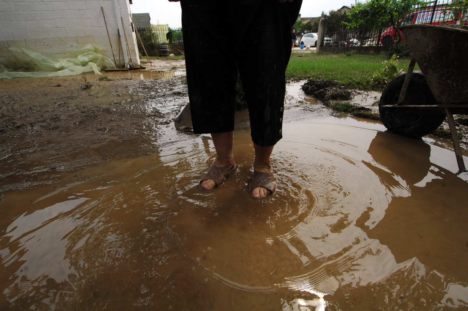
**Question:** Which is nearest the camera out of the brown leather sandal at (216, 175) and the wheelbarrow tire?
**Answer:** brown leather sandal

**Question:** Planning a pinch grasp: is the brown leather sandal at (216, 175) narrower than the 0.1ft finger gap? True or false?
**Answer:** False.

